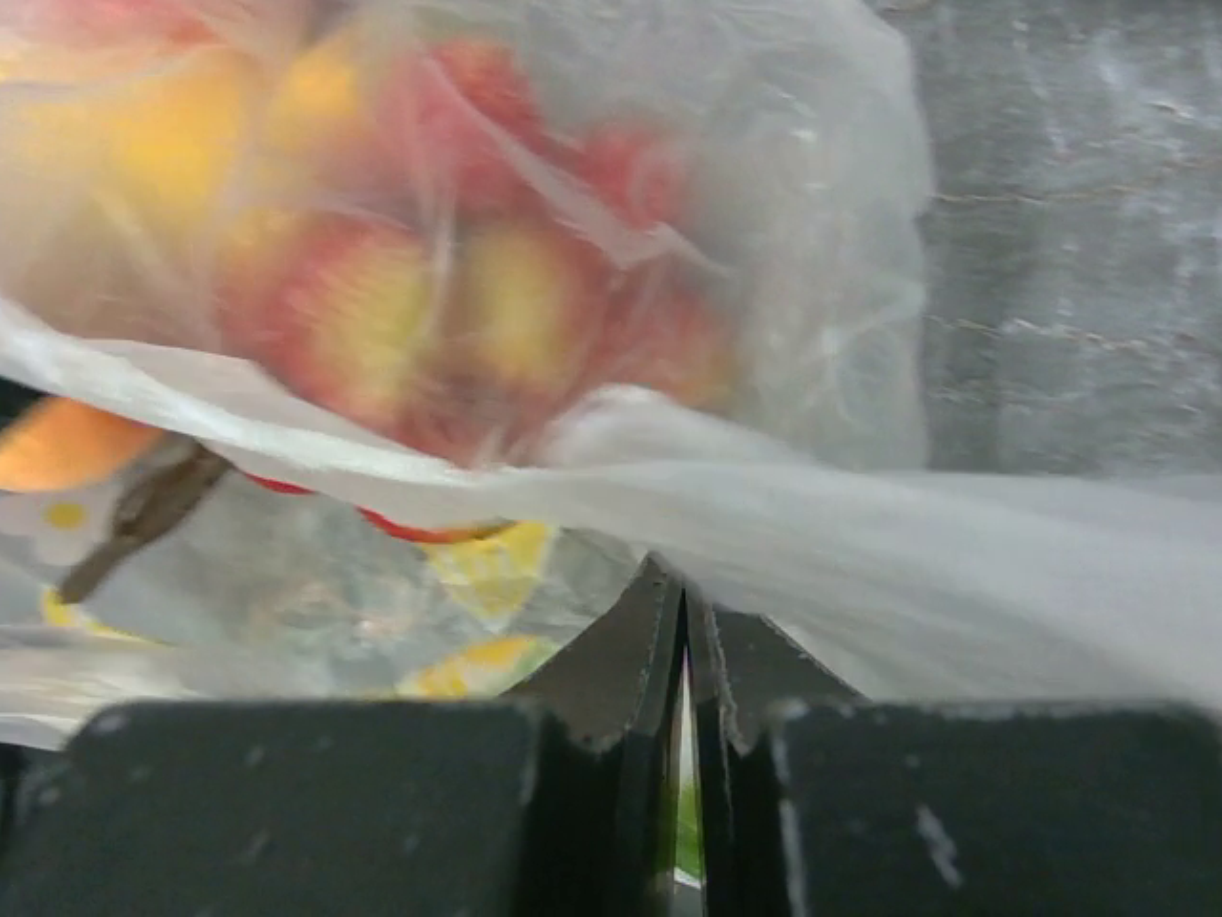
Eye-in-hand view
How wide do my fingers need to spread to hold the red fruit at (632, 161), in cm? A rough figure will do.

3

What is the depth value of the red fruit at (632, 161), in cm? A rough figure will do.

22

